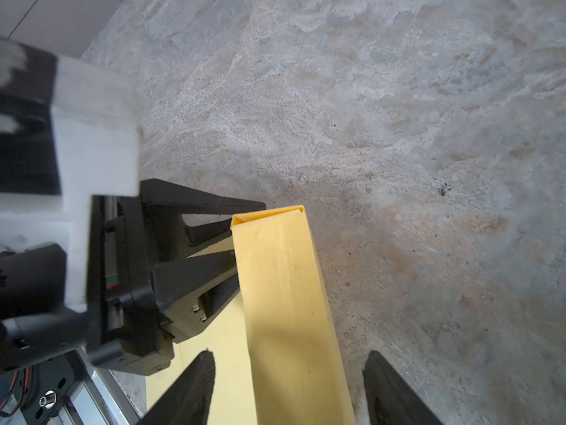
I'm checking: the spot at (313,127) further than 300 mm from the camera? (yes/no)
no
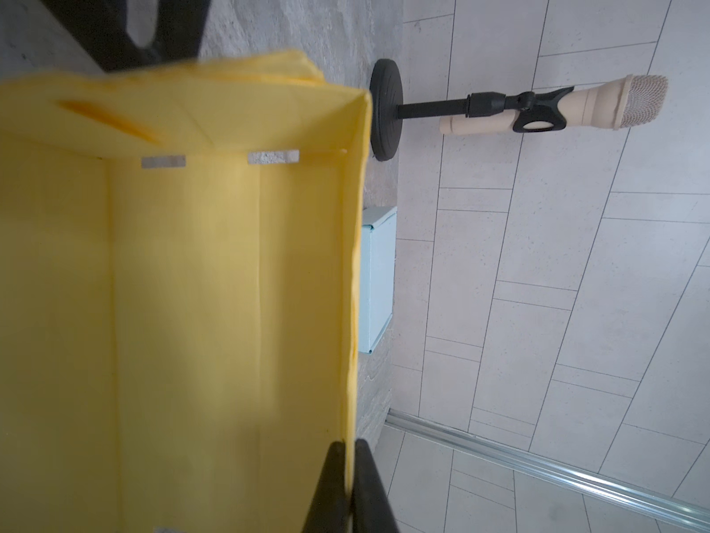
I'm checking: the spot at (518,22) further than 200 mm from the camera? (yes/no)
yes
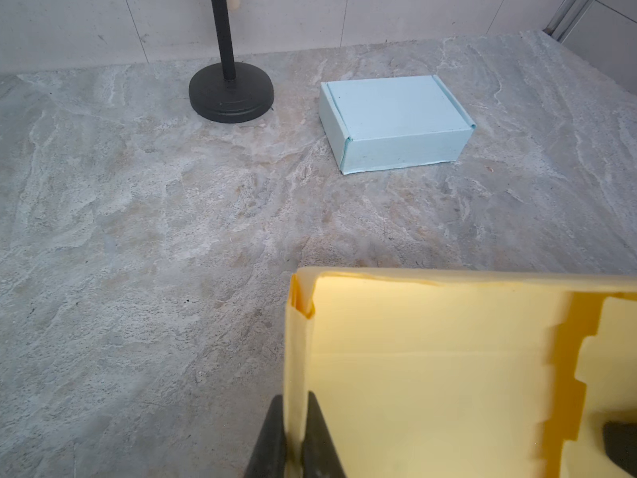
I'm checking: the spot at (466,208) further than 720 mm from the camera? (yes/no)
no
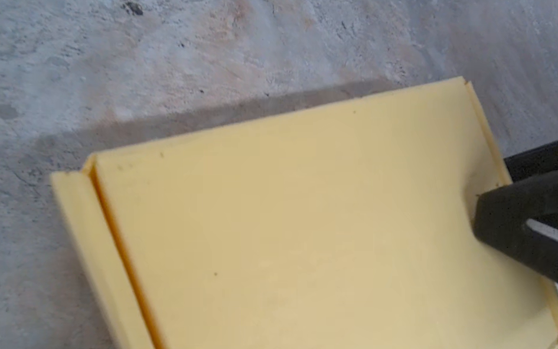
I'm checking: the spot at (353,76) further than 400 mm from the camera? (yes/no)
no
